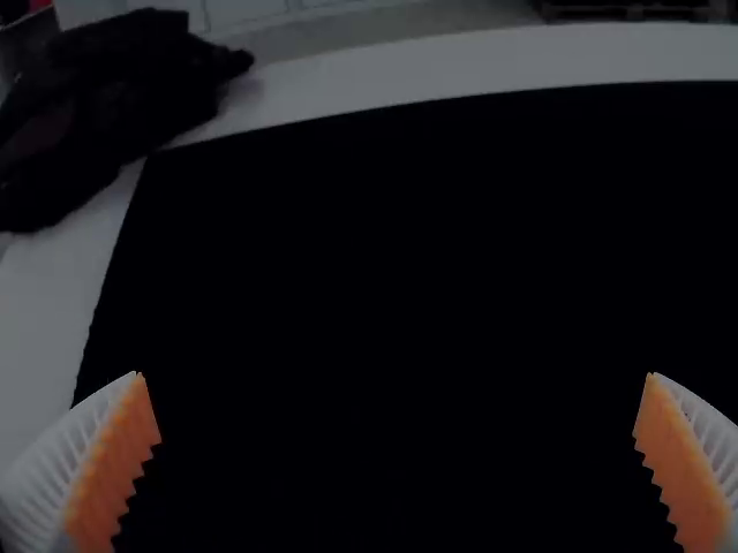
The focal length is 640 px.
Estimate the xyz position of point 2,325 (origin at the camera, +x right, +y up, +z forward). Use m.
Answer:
(-0.455, -0.043, 0.583)

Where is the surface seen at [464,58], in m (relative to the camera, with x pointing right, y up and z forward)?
(0.091, 0.341, 0.885)

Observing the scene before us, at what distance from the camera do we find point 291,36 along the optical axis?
2964 mm

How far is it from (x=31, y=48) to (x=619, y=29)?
11.831ft

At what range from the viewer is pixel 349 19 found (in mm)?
3038

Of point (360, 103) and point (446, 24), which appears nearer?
point (360, 103)

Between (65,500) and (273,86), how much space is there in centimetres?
87.7

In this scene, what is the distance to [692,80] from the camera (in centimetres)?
80.4

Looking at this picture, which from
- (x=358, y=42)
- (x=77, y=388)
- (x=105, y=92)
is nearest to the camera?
(x=77, y=388)

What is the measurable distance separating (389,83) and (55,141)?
0.458m

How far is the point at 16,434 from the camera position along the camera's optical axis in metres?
0.472

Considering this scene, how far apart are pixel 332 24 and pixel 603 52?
7.978 feet

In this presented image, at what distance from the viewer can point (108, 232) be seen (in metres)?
0.677

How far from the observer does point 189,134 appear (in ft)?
2.656

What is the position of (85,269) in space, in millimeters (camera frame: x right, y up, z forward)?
(-356, 21, 632)

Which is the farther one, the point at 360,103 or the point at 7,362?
the point at 360,103

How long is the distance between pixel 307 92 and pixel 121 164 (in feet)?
0.920

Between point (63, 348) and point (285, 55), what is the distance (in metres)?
2.511

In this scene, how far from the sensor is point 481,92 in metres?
0.792

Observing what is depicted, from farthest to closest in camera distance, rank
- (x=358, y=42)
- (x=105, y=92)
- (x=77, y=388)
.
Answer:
(x=358, y=42)
(x=105, y=92)
(x=77, y=388)

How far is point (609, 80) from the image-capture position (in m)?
0.806

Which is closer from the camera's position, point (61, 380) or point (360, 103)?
point (61, 380)

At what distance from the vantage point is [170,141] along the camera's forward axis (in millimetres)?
792
